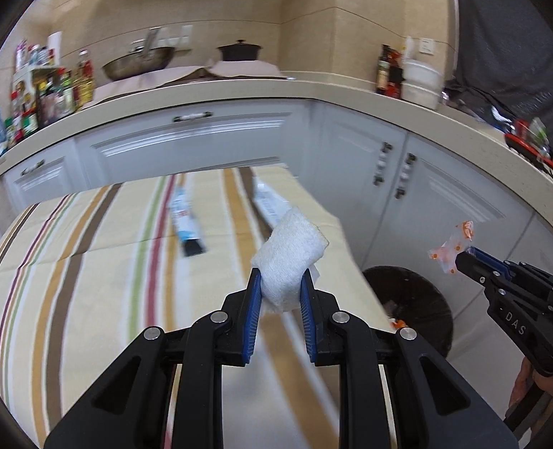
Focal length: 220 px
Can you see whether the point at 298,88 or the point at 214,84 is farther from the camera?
The point at 298,88 is the farther one.

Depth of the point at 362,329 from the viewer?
It's 0.07 m away.

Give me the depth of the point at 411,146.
Its depth is about 0.41 m.

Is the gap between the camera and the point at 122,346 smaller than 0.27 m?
yes

